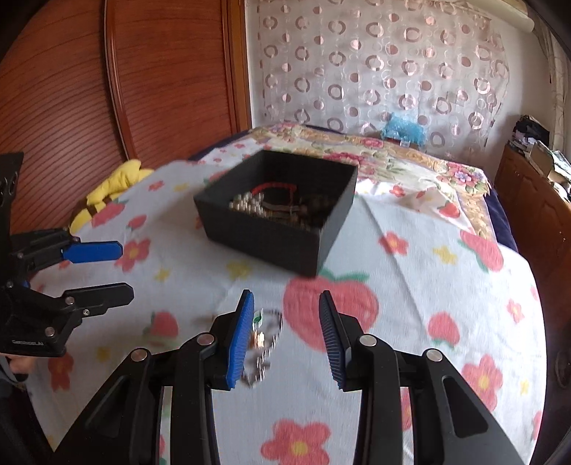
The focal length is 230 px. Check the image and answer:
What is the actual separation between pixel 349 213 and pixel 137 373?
252 mm

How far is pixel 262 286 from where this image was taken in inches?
7.46

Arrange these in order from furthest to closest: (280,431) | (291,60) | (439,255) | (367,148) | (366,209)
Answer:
(291,60), (367,148), (366,209), (439,255), (280,431)

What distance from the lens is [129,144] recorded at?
69.3cm

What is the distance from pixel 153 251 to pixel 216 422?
19.3 cm

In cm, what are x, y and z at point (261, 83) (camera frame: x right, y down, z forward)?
(-23.5, -147.5, 187.6)

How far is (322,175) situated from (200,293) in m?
0.18

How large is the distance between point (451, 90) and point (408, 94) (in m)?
0.40

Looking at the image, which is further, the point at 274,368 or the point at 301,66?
the point at 301,66

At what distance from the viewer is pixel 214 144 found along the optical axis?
110.5 centimetres

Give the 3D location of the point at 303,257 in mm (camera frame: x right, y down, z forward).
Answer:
(14, 20, 177)

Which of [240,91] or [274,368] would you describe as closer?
[274,368]

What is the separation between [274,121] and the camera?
2100 mm

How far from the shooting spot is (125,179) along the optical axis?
1.678ft

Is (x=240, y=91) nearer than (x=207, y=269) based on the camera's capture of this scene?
No

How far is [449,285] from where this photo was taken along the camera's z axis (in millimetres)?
173

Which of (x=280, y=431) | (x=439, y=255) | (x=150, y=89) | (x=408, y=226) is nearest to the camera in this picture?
(x=280, y=431)

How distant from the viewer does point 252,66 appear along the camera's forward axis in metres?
1.78

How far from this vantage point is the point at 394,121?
1597mm

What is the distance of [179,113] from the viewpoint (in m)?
0.87

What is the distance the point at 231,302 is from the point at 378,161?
3.523 ft

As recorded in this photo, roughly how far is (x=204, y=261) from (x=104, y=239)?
0.608ft

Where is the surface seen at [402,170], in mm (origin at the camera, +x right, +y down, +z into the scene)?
(560, -299, 947)
